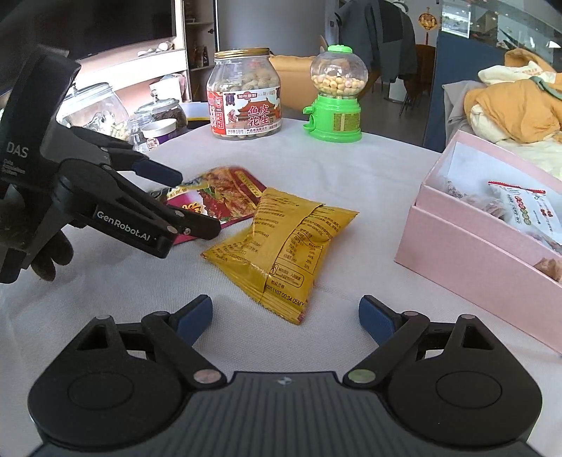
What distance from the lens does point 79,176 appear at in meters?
0.112

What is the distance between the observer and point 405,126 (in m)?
2.103

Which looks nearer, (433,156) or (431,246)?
(431,246)

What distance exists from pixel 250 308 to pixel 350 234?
102mm

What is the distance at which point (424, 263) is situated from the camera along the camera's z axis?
16.7cm

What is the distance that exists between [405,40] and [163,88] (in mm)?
1829

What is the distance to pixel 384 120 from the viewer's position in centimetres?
223.7

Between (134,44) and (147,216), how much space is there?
221.9 centimetres

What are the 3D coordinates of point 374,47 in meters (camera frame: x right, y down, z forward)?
(0.442, -0.944, 1.000)

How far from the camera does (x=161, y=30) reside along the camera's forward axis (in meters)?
1.482

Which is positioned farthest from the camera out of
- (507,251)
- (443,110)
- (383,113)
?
(383,113)

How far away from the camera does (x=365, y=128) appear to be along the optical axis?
79.23 inches

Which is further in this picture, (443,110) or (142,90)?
(142,90)

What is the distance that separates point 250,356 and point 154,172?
188mm

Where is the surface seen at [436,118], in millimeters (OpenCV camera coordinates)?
(857, -675, 1203)

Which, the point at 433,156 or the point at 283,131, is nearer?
the point at 433,156

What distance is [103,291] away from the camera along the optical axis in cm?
16.1

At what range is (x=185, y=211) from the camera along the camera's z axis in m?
0.180

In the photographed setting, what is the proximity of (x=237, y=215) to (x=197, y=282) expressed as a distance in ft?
0.246

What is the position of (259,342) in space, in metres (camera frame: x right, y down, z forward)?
(-0.015, 0.059, 0.140)

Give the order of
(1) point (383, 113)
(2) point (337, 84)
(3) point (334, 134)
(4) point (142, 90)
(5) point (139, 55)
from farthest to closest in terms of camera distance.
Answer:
1. (1) point (383, 113)
2. (4) point (142, 90)
3. (5) point (139, 55)
4. (3) point (334, 134)
5. (2) point (337, 84)

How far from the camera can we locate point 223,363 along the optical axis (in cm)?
12.9

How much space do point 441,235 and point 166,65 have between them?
7.659ft
